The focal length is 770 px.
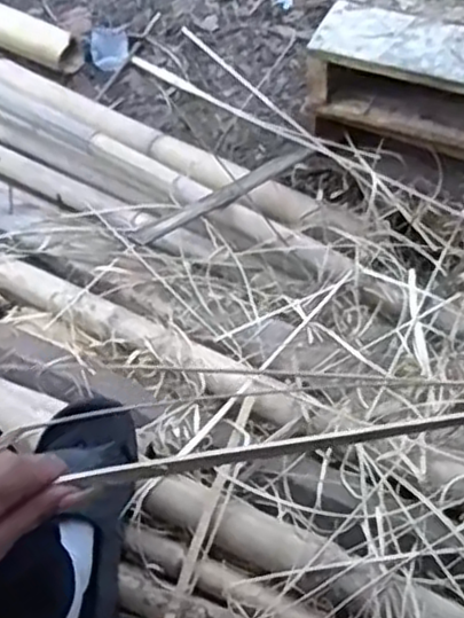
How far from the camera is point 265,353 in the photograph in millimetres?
941

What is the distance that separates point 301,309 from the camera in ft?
3.354

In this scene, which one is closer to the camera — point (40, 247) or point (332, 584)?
point (332, 584)

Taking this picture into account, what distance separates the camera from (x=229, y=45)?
1669mm

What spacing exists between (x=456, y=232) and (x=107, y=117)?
2.227ft

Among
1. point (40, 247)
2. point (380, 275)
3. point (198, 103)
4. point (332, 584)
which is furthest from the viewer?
point (198, 103)

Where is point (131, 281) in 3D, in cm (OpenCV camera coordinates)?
(-14.2, -3.7, 109.8)

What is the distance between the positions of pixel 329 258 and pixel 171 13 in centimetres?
89.6

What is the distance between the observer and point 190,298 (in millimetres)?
1076

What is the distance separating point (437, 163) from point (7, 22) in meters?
0.947

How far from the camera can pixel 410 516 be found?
75.0cm

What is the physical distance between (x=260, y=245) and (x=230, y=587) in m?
0.495

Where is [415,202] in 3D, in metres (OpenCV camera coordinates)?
(0.286, -0.165, 1.217)

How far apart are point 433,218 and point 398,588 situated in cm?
65.0

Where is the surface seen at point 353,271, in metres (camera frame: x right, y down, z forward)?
(0.161, -0.049, 1.024)

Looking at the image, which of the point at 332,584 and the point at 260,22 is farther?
the point at 260,22

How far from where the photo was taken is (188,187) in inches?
46.37

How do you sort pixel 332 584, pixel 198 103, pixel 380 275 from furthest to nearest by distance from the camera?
pixel 198 103 → pixel 380 275 → pixel 332 584

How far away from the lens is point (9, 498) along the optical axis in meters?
0.380

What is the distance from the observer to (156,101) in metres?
1.583

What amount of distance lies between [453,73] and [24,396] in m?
0.716

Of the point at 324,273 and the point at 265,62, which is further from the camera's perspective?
the point at 265,62

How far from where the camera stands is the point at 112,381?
95.9cm
